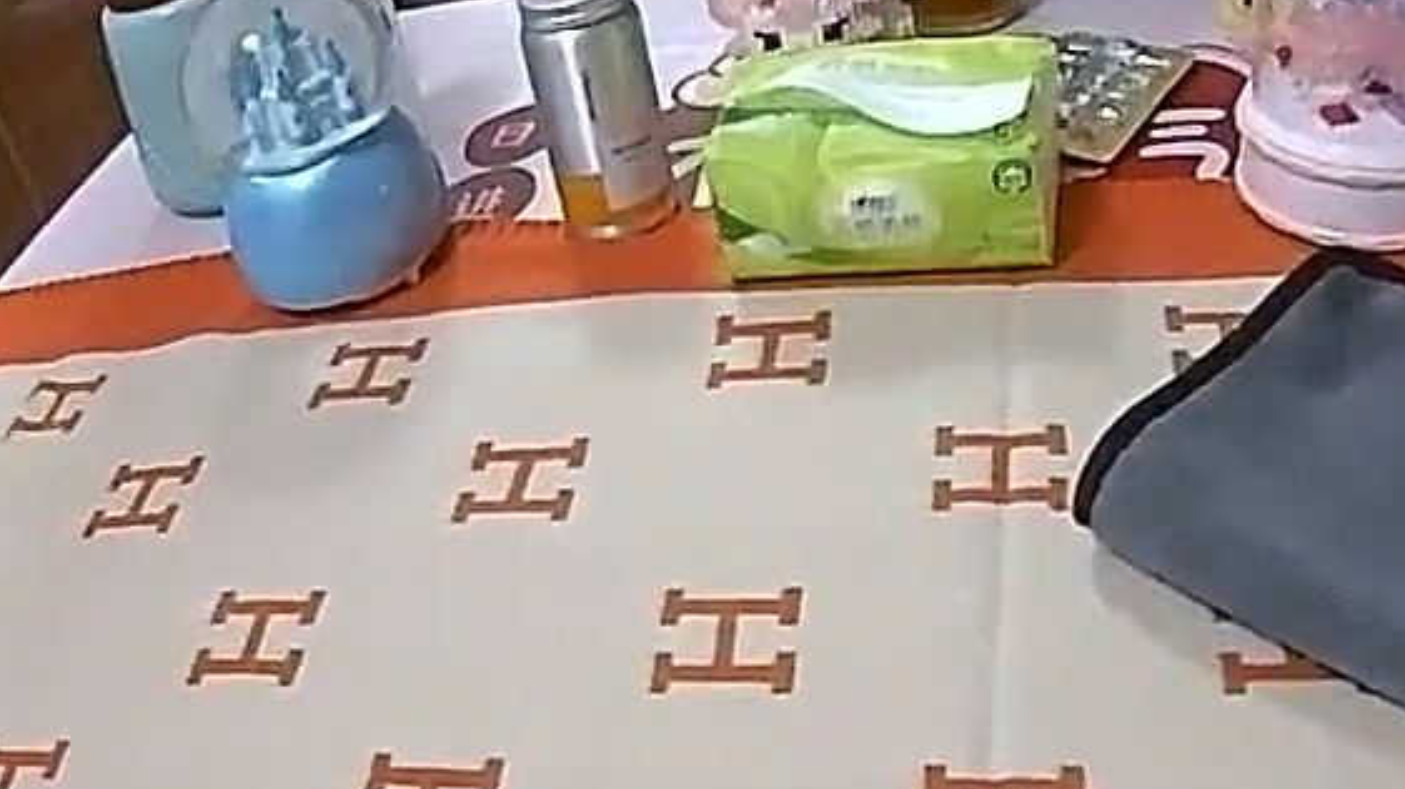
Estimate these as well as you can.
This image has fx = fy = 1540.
[request] If the blue snow globe slid into the green tissue pack, which way would the green tissue pack get knocked from the camera's view, right or left?
[reply] Right
[request] If you stood behind the camera looking the way it points, which hand would be on the side of the blue snow globe: left or right?
[reply] Left
